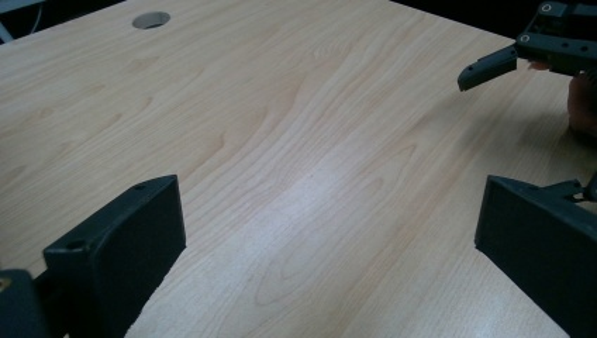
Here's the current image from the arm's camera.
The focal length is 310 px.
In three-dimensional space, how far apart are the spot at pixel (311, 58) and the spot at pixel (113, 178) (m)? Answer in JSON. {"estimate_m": 0.229}
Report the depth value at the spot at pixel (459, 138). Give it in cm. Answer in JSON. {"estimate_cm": 25.7}
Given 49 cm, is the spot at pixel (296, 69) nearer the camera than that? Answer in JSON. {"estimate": true}
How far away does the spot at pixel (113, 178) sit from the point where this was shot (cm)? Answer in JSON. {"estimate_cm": 23.8}
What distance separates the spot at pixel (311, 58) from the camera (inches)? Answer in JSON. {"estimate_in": 13.3}
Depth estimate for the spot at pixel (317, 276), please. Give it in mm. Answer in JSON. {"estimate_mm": 187}
